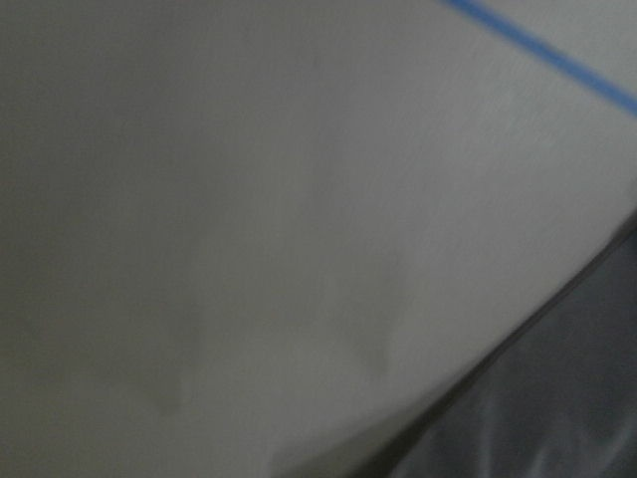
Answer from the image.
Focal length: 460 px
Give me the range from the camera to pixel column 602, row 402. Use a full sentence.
From the viewpoint of this photo, pixel column 602, row 402 is 9.5 inches away.
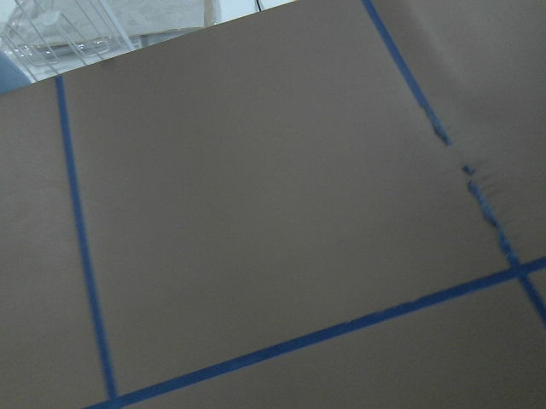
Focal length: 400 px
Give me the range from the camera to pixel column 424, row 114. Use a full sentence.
From the viewpoint of this photo, pixel column 424, row 114 is 17.1 inches away.
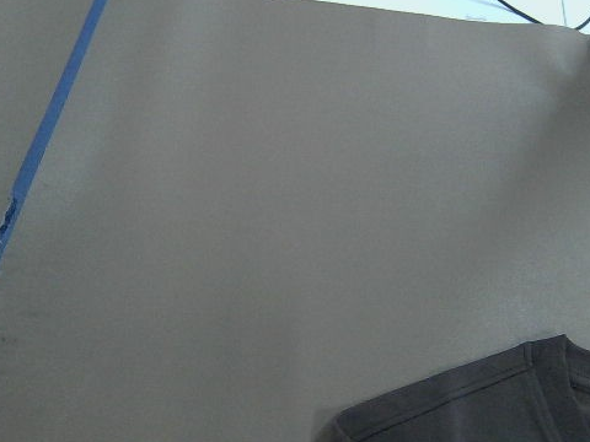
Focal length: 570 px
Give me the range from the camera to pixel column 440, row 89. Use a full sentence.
From the viewpoint of this photo, pixel column 440, row 89 is 15.8 inches away.
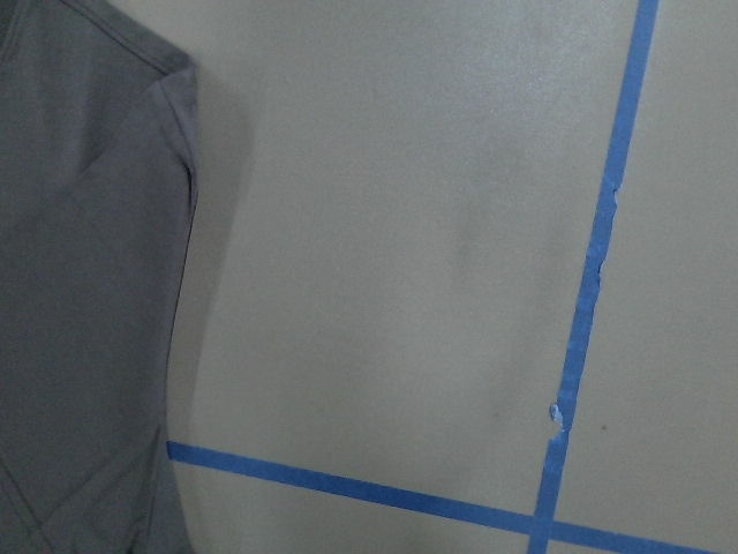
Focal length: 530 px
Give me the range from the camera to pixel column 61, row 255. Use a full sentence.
From the viewpoint of this photo, pixel column 61, row 255 is 10.9 inches away.
